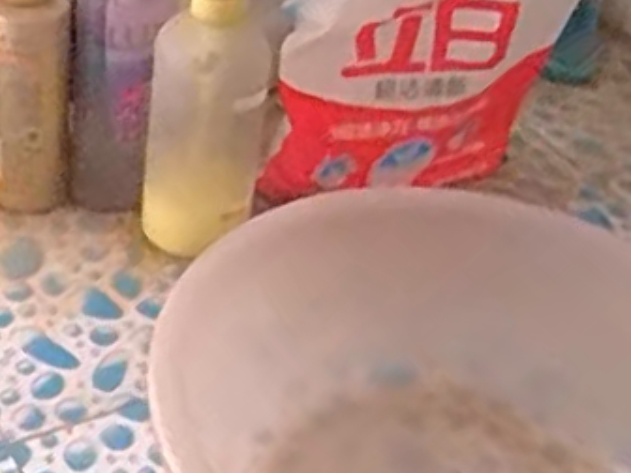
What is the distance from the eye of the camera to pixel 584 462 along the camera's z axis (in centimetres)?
71.4

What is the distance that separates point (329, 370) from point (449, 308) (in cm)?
9.6

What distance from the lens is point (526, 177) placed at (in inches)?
40.61

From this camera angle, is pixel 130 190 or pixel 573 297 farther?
pixel 130 190

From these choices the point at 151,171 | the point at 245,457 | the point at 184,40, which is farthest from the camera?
the point at 151,171

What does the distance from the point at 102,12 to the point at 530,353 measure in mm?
396

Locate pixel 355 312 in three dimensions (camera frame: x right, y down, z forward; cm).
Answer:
(2.8, 5.5, 75.8)

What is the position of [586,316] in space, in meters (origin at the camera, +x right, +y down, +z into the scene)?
(0.176, 0.052, 0.697)

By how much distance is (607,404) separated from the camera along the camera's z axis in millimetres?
702

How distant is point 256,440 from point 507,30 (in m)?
0.377

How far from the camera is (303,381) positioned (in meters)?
0.742

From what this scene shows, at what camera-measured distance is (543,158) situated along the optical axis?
1039 millimetres

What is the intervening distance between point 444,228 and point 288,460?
0.192 metres

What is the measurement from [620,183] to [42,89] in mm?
546

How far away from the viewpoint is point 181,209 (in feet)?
2.744

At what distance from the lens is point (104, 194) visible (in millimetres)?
858

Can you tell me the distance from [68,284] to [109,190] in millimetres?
99

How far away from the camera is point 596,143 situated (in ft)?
3.470

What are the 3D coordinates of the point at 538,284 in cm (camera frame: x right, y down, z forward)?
(14.7, 3.2, 70.9)

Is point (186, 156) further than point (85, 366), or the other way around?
point (186, 156)

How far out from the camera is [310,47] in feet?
2.622

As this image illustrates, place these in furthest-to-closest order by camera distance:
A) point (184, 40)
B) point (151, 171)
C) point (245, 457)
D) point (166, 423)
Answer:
point (151, 171), point (184, 40), point (245, 457), point (166, 423)

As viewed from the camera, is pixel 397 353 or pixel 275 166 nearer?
pixel 397 353
